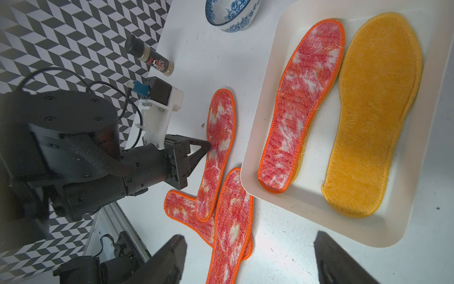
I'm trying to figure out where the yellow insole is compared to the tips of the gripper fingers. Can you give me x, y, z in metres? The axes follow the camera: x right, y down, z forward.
(0.174, -0.144, 0.096)

